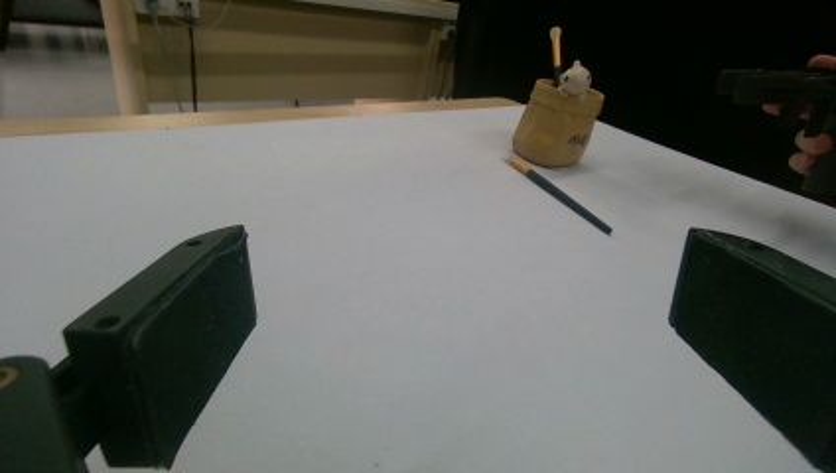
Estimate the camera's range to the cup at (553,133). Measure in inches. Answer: 17.0 inches.
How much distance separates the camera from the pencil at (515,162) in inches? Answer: 17.0 inches.
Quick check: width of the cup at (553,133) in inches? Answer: 2.9 inches.
